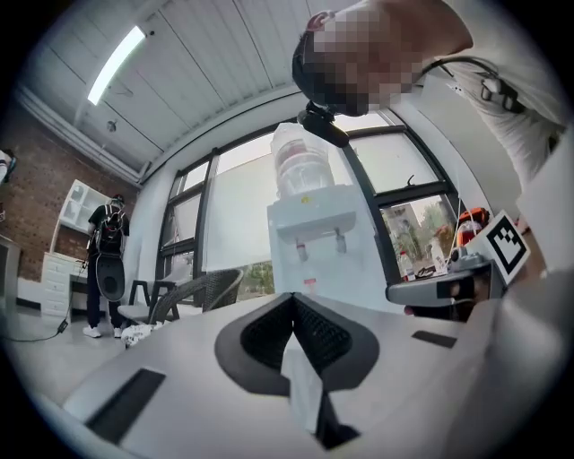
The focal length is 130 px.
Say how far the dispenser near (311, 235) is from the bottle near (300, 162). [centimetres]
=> Straight line: 30.6 centimetres.
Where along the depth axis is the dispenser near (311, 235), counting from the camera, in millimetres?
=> Maybe 407 millimetres.
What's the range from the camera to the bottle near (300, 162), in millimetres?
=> About 512 millimetres from the camera.
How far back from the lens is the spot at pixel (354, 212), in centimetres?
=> About 36.8 centimetres.
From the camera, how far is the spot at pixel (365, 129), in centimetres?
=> About 119.7 centimetres.
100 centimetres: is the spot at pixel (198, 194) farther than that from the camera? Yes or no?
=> yes
